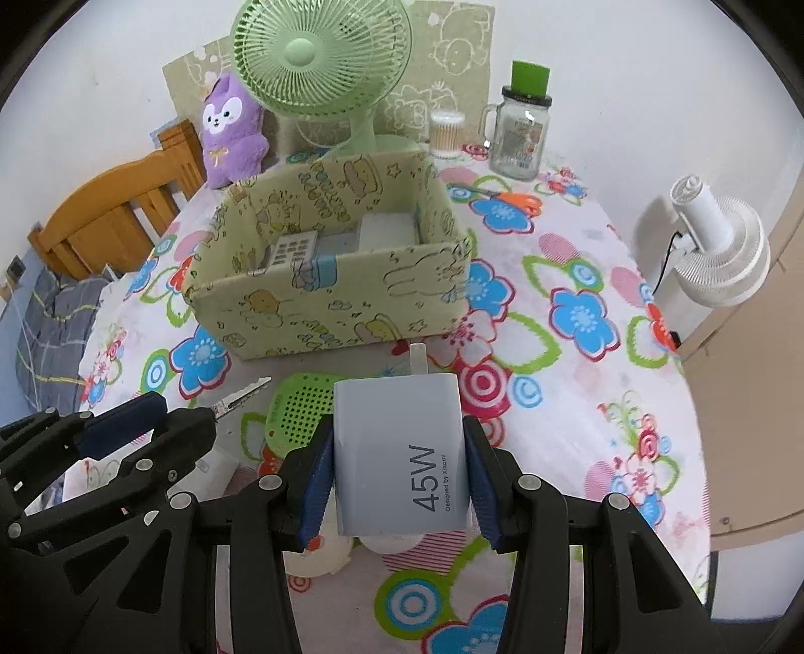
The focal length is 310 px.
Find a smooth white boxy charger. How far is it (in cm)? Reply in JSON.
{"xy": [400, 455], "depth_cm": 9.6}
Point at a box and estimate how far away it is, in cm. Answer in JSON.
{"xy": [325, 303], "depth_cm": 19.6}
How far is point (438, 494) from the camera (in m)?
0.090
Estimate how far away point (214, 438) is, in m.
0.124
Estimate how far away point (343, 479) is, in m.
0.095
